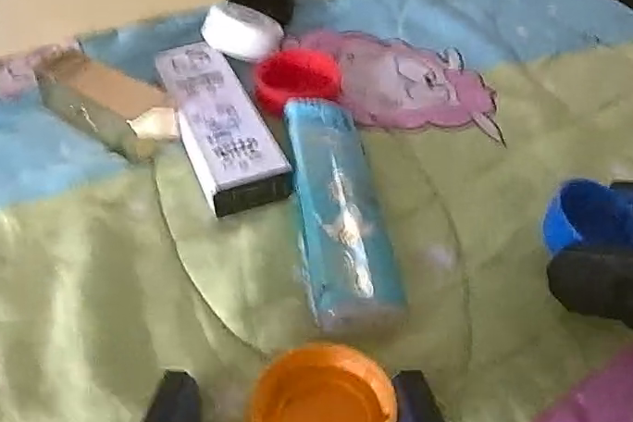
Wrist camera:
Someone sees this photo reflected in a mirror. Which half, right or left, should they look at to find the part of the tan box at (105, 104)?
Right
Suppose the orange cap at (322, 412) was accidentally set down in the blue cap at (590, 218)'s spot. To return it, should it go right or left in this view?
Left
